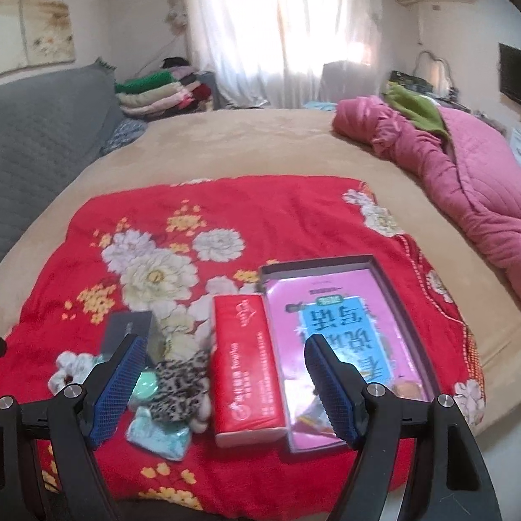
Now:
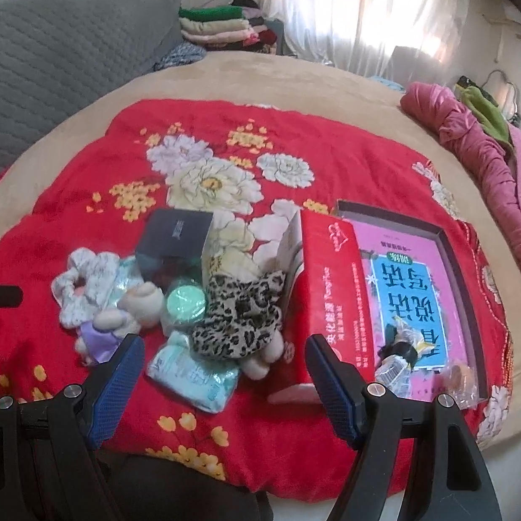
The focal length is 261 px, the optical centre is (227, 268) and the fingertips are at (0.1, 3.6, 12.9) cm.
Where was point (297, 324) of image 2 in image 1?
[218, 390]
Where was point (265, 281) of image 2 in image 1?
[191, 362]
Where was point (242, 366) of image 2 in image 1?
[189, 424]
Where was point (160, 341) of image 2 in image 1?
[130, 416]
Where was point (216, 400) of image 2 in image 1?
[175, 451]
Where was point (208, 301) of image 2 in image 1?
[158, 382]
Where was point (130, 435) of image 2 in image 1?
[124, 484]
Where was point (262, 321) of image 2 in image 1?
[193, 392]
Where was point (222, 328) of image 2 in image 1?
[168, 400]
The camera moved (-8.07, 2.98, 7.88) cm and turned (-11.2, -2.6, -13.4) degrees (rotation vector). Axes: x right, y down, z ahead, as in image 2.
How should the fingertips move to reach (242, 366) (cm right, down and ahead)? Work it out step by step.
Same point in image 1: (189, 424)
Lens distortion: too large to triangulate
Depth by eye ≈ 21.6 cm
Right of the camera ≈ 1.3 cm
Down from the camera ≈ 8.5 cm
From the fingertips = (right, down, depth) - fingertips = (1.3, 8.5, 21.6) - (0.1, 3.6, 12.9) = (1.2, 4.9, 8.7) cm
Between the fingers? no
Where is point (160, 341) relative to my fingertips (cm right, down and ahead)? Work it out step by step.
Same point in image 1: (130, 416)
Lens distortion: too large to triangulate
Depth by eye ≈ 25.5 cm
Right of the camera ≈ -6.9 cm
Down from the camera ≈ 7.5 cm
From the fingertips = (right, down, depth) - fingertips = (-6.9, 7.5, 25.5) - (0.1, 3.6, 12.9) = (-7.0, 3.9, 12.6) cm
Between the fingers? no
